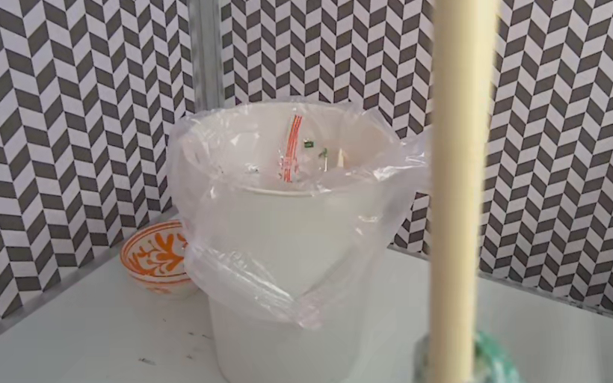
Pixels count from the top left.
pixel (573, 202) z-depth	63.8 cm
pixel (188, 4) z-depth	75.3 cm
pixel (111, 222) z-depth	74.6 cm
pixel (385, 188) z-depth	42.3 cm
